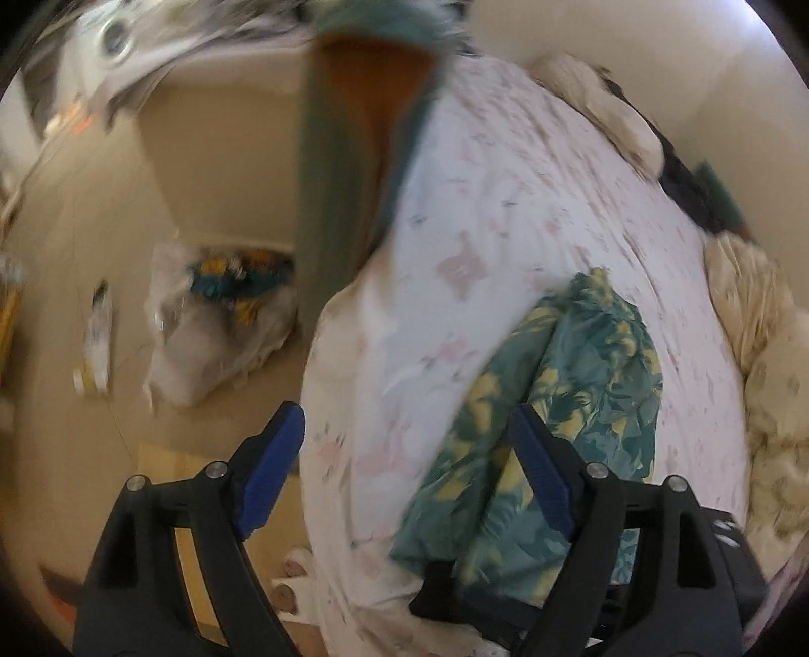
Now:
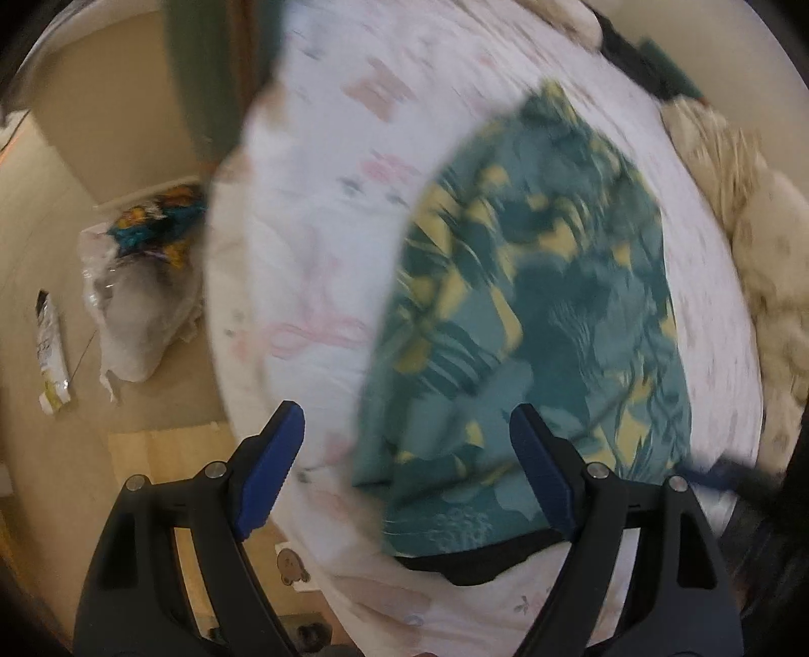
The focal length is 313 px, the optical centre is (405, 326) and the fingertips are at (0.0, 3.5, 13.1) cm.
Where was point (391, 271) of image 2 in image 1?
[444, 432]
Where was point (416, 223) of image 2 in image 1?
[468, 397]
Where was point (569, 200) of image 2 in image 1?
[585, 391]
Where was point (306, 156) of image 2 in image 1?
[402, 337]
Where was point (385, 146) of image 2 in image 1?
[457, 326]
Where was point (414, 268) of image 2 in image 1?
[459, 432]
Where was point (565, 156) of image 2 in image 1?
[592, 345]
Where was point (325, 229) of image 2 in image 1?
[407, 396]
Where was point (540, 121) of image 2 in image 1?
[580, 309]
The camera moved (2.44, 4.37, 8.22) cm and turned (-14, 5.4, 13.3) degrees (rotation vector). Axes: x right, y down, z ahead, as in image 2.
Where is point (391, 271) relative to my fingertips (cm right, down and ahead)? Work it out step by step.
In image 1: (444, 432)
Lens distortion: too large to triangulate
Depth by eye ≈ 14.8 cm
Right of the camera = (x - centre x) × depth / focal length = (391 - 405) × 14.8 / 313 = -0.7 cm
Down from the camera = (y - centre y) × depth / focal length = (271 - 326) × 14.8 / 313 = -2.6 cm
From the fingertips = (right, down, depth) - fingertips = (-0.7, -2.6, 14.8) - (0.0, 3.5, 13.1) = (-0.7, -6.1, 1.7) cm
Between the fingers? no
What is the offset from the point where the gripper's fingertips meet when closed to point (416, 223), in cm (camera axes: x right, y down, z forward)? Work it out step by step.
In image 1: (468, 397)
Lens distortion: too large to triangulate
Depth by eye ≈ 15.9 cm
Right of the camera ≈ 0.6 cm
Down from the camera ≈ -5.4 cm
From the fingertips = (right, down, depth) - fingertips = (0.6, -5.4, 15.9) - (0.0, 3.5, 13.1) = (0.6, -8.9, 2.8) cm
Between the fingers? no
